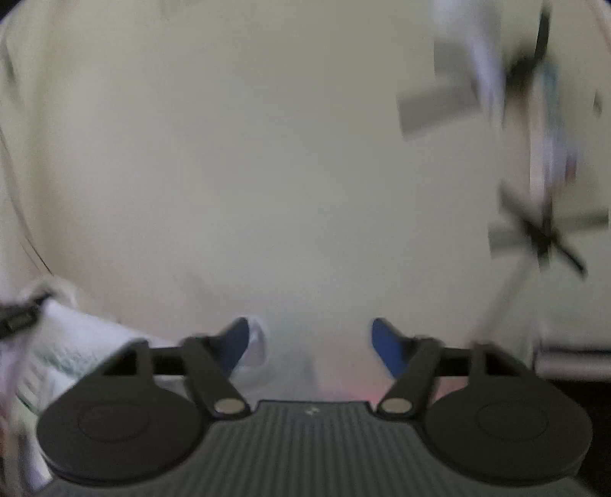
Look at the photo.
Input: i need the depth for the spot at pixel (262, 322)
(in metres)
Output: Approximately 0.420 metres.
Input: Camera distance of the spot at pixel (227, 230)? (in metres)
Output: Approximately 0.388 metres.
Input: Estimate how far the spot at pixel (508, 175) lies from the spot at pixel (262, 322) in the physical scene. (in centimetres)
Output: Approximately 40.4 centimetres.
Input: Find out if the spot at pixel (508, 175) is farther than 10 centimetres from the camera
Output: Yes.
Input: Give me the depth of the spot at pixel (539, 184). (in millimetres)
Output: Approximately 256 millimetres.
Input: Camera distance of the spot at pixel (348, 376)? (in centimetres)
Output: Approximately 41.6 centimetres.
